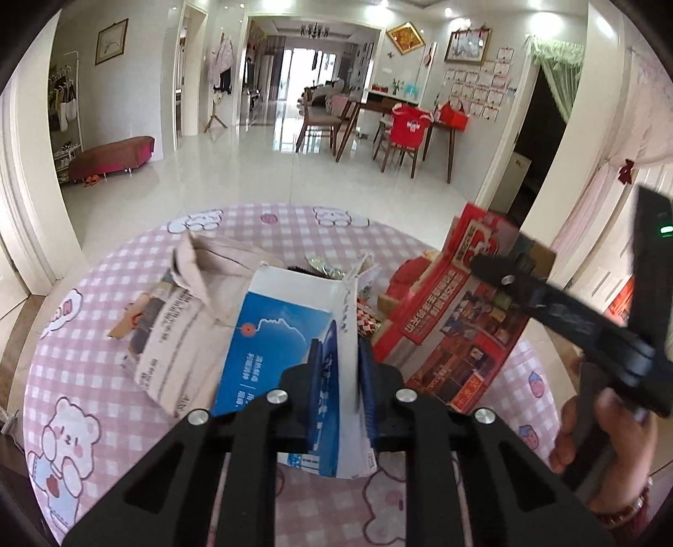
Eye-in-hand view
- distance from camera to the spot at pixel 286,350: 130 millimetres.
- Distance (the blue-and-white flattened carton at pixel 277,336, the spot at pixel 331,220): 222 millimetres.
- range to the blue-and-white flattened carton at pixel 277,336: 134 millimetres.
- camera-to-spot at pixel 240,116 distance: 3293 millimetres.
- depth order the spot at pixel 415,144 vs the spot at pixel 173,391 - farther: The spot at pixel 415,144.
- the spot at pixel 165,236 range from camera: 247 millimetres.
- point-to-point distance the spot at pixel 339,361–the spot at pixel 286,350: 36 millimetres.
